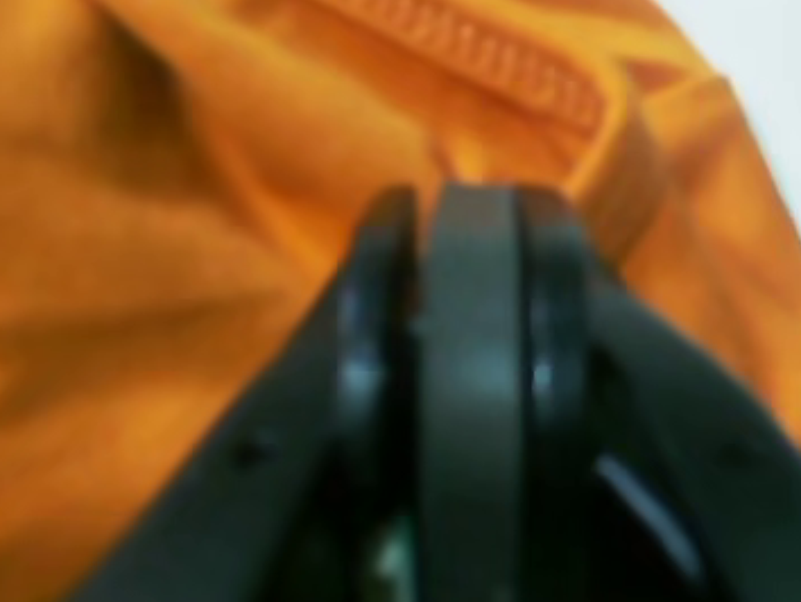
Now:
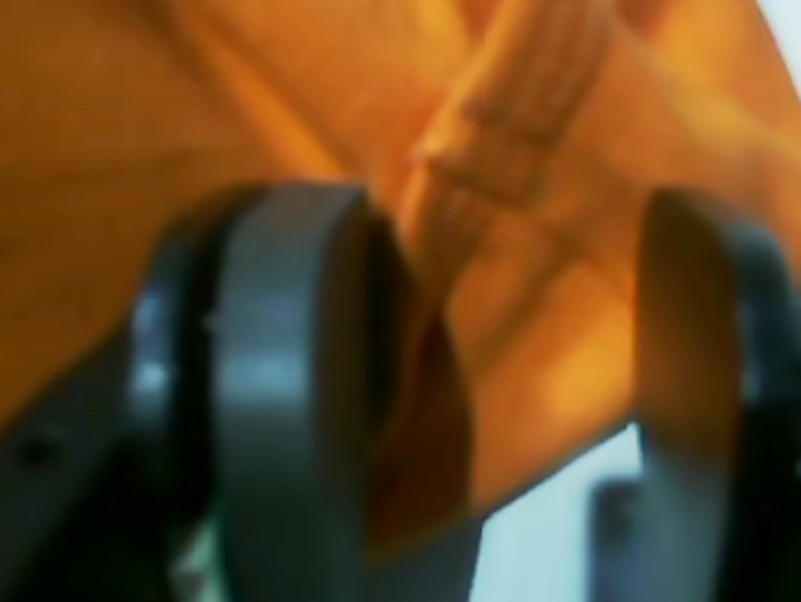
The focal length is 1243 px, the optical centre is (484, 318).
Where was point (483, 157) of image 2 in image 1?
hidden
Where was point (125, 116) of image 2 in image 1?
[193, 287]
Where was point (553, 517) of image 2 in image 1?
out of view
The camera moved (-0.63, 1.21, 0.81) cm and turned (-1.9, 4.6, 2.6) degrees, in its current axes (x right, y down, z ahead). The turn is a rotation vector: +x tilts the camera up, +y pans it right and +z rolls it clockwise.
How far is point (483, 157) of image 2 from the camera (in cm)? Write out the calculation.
Match in image 1: hidden, so can't triangulate
Estimated depth ~ 10.4 cm
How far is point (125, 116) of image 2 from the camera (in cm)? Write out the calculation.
Match in image 1: (193, 287)
Lens distortion: small
Without the rotation = (193, 287) rotated by (1.9, -4.6, -2.6) degrees = (83, 260)
Shift in y = 260 - 116 = 144 px
Pixels from centre = 260 - 318 = -58 px
Depth = (focal length * move down - pixels from centre * move ahead) / shift = (1243 * 1.21 - (-58) * 0.81) / 144 = (1504.03 - (-46.98)) / 144 = 1551.01 / 144 = 10.8 cm
